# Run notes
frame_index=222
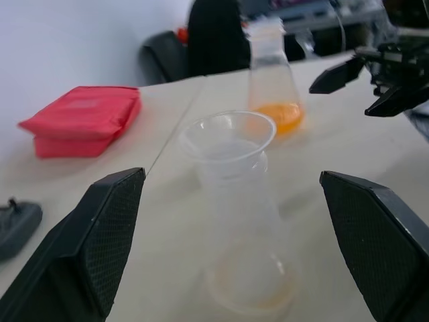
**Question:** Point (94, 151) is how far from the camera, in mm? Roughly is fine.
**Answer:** It's 515 mm away.

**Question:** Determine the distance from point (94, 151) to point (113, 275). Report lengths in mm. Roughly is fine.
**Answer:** They're about 493 mm apart.

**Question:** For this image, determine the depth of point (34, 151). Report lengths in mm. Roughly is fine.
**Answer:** Maybe 574 mm.

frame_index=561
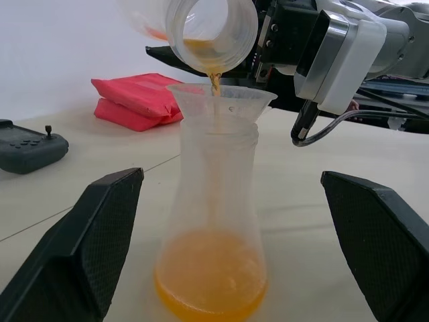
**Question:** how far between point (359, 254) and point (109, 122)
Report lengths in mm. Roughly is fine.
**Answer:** roughly 587 mm

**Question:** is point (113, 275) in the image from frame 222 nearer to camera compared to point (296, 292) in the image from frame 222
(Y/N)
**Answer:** Y

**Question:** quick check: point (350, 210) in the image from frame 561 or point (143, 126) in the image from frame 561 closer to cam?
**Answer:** Point (350, 210) in the image from frame 561 sits closer.

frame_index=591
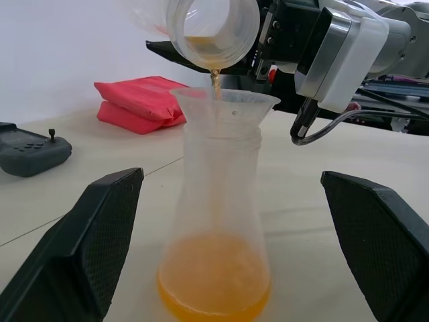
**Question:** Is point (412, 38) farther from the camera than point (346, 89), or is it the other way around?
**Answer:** My answer is point (412, 38).

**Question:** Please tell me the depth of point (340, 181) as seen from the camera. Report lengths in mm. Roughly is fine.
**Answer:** That's 89 mm.

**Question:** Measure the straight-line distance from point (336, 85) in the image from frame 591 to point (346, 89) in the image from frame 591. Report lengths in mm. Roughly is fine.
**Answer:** About 5 mm.

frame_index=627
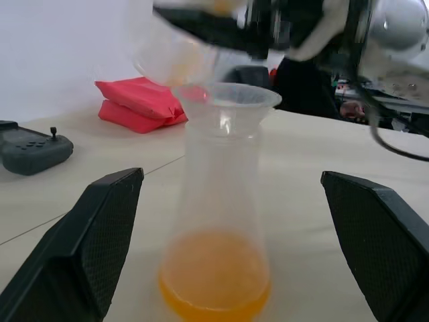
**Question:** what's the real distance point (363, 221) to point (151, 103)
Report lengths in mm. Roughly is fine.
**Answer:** They're about 542 mm apart.

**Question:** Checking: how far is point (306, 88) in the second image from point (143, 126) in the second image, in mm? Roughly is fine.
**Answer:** approx 453 mm

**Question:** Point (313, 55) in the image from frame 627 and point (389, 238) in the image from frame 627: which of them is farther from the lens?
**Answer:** Point (313, 55) in the image from frame 627 is the farther one.

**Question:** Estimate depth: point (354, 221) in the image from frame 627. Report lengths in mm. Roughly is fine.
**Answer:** It's about 78 mm away.

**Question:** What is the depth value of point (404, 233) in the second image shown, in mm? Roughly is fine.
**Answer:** 60 mm.

